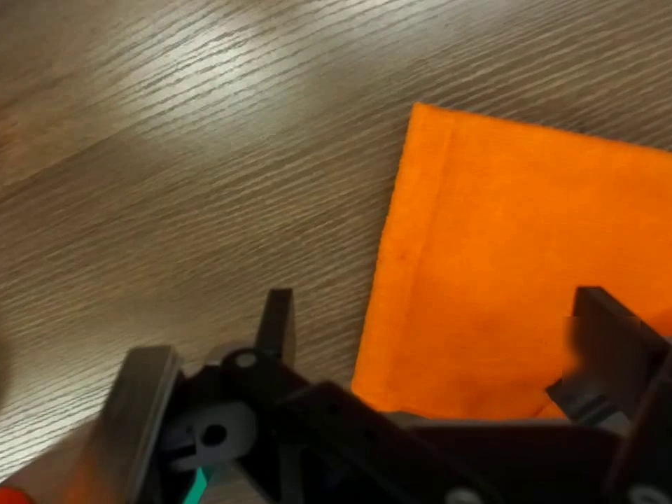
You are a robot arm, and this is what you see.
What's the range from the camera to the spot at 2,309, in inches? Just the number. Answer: 12.2
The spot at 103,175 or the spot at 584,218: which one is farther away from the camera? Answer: spot at 103,175
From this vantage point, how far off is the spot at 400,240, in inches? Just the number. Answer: 10.0
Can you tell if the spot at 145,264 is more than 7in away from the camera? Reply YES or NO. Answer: YES
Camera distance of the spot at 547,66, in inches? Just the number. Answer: 9.3
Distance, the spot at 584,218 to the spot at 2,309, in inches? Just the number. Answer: 12.9
